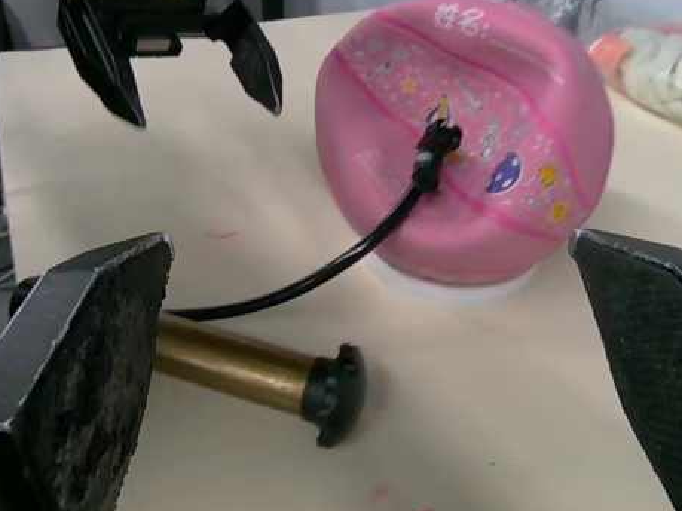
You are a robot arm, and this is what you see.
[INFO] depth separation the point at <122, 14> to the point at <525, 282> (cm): 8.3
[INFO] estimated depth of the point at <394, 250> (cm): 31.0
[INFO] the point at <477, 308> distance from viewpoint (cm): 33.9
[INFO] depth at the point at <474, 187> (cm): 27.8
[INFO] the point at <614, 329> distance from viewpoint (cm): 9.2
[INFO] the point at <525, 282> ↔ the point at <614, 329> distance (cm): 27.4
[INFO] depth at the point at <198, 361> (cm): 26.7
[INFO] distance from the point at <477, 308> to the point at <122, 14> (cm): 24.5
